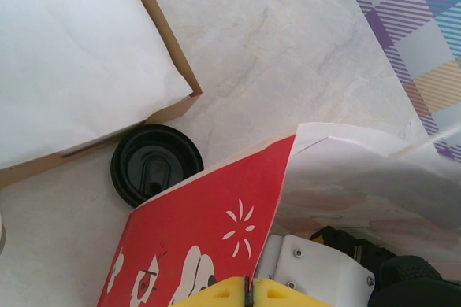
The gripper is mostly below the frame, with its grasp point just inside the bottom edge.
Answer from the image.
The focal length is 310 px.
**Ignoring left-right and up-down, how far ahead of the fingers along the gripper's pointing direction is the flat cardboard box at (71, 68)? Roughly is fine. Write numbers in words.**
Twenty-two centimetres.

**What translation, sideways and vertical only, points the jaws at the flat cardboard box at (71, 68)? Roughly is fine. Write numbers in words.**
Left by sixteen centimetres and up by four centimetres.

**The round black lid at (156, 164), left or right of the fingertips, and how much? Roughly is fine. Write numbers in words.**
Left by nine centimetres.

